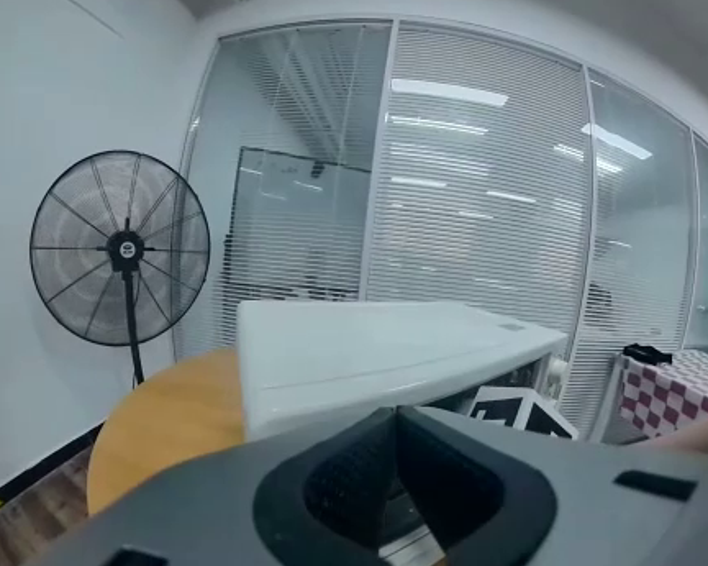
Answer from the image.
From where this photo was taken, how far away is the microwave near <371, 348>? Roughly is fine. 0.22 meters.
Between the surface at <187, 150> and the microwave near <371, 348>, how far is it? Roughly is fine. 1.63 meters.
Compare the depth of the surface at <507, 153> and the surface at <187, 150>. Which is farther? The surface at <187, 150>.
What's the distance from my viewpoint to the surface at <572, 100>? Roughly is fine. 0.80 meters.
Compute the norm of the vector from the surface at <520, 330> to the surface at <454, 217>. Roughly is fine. 0.79 meters.
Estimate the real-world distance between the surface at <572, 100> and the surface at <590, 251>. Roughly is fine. 0.81 meters.
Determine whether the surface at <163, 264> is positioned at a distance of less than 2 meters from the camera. Yes.
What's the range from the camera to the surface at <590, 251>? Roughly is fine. 0.86 meters.
